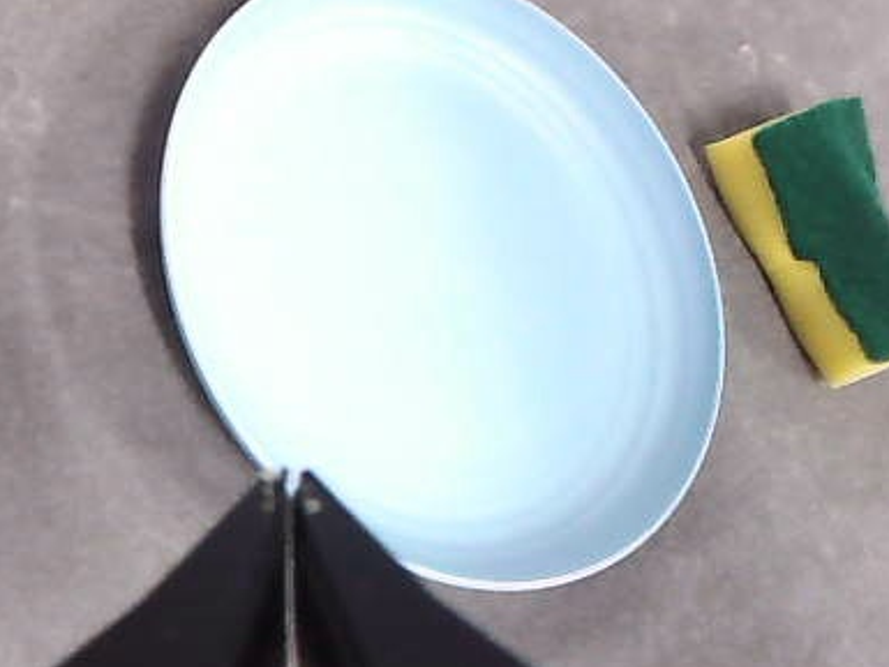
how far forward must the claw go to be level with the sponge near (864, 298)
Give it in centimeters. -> 26 cm
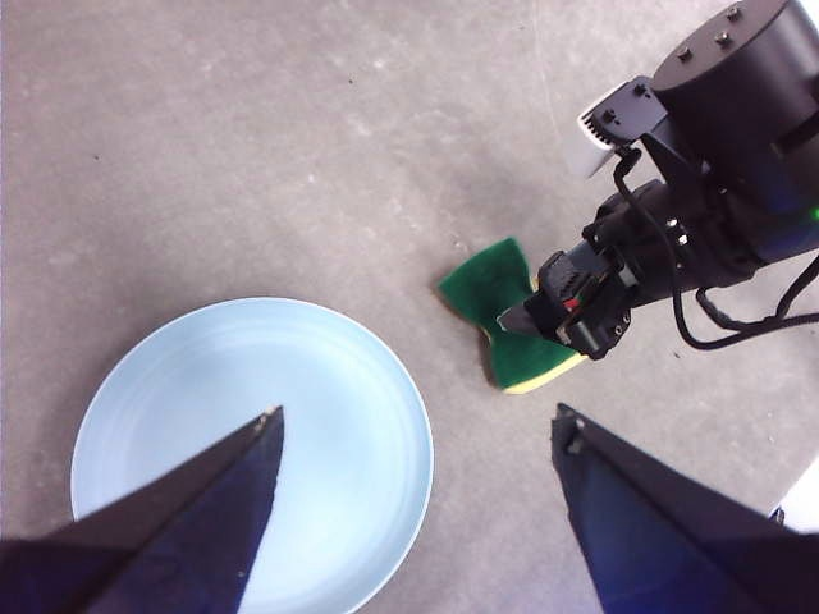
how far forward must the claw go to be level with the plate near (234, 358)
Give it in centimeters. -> 23 cm
